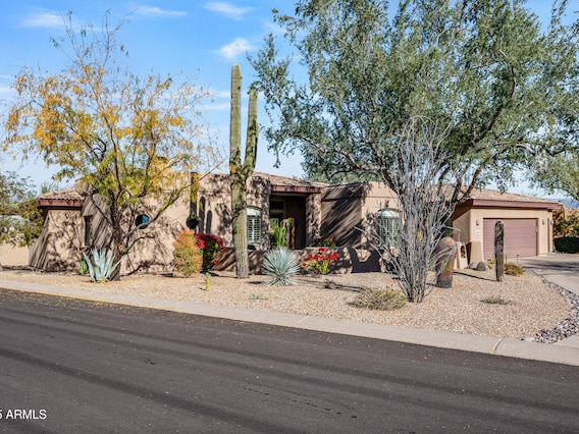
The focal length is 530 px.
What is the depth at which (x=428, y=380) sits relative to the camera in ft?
21.9

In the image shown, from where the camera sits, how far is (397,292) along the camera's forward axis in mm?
12930

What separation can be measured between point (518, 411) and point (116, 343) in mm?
6073

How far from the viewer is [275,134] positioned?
17.7 m

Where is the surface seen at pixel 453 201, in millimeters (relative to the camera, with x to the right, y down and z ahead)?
(5558, -536, 17760)

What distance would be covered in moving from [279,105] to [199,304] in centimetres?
754

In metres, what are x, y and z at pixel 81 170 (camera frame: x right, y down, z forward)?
(-7.03, -1.56, 17.90)

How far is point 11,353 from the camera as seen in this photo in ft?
25.9

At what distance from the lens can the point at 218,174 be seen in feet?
74.7

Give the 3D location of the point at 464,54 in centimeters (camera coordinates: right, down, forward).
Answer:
(548, -509, 1637)

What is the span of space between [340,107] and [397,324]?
838 centimetres

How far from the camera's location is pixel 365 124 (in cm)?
1694

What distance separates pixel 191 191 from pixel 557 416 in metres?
15.9

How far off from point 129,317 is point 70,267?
1474 centimetres

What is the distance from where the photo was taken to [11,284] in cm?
1748

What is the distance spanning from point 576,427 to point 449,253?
10365mm

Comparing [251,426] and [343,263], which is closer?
[251,426]

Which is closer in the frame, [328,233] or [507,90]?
[507,90]

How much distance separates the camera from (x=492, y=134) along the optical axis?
15499 mm

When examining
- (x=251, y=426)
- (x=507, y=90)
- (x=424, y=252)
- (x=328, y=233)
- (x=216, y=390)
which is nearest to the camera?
(x=251, y=426)

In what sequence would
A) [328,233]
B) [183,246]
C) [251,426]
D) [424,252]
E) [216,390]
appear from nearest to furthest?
1. [251,426]
2. [216,390]
3. [424,252]
4. [183,246]
5. [328,233]

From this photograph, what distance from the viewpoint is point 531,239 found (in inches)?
1178

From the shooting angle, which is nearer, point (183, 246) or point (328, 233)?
point (183, 246)
